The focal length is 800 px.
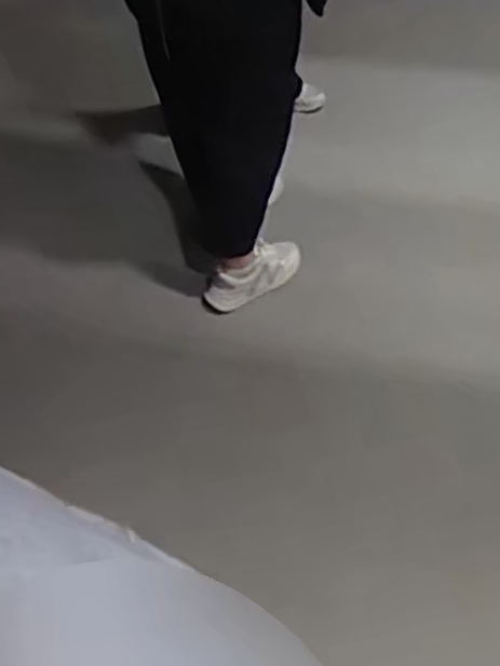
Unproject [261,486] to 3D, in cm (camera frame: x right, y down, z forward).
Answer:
(2.7, 31.7, 169.5)

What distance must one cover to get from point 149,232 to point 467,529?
3.237 ft

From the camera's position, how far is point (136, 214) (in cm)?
196.8

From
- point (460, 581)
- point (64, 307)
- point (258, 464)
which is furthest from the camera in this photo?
point (64, 307)

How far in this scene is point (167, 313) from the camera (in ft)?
6.09

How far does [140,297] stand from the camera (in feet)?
6.24

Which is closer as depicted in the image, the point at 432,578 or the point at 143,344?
the point at 432,578

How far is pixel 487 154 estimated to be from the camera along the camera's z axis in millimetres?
2235

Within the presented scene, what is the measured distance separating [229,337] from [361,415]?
35.0cm

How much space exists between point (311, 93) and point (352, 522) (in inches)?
49.38

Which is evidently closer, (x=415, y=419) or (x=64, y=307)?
(x=415, y=419)

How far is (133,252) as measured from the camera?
1.94 meters

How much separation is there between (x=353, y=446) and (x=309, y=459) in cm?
9.7

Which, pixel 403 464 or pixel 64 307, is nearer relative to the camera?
pixel 403 464

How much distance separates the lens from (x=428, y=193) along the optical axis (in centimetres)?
228.7

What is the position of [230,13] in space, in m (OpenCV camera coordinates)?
(-0.036, -0.591, 1.458)

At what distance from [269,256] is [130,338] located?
372 mm

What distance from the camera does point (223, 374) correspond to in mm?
1781

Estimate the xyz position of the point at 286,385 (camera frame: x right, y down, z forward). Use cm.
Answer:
(8.0, 11.2, 173.4)

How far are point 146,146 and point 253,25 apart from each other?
75.8 centimetres

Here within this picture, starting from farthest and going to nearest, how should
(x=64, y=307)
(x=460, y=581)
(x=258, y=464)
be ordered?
(x=64, y=307) → (x=258, y=464) → (x=460, y=581)

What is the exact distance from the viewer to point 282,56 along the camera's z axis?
154.3cm

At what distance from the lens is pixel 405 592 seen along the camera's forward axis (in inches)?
61.99
